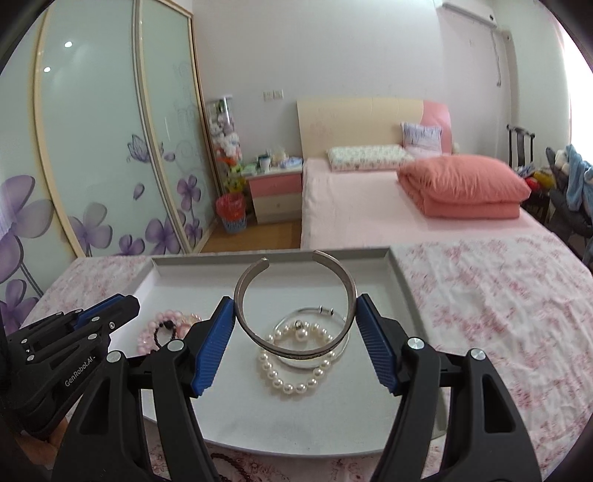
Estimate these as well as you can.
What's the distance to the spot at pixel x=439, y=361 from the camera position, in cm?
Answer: 6.0 centimeters.
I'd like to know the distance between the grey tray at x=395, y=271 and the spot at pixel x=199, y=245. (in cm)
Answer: 180.9 centimeters.
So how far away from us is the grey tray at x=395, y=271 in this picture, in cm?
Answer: 23.0 centimeters.
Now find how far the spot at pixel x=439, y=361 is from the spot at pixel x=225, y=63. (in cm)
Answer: 238.0 centimeters.
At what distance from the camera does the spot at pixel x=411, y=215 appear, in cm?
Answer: 98.9 centimeters.
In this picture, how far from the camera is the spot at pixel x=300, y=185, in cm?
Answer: 183.2 centimeters.
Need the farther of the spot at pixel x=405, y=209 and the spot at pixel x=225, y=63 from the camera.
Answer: The spot at pixel x=225, y=63.
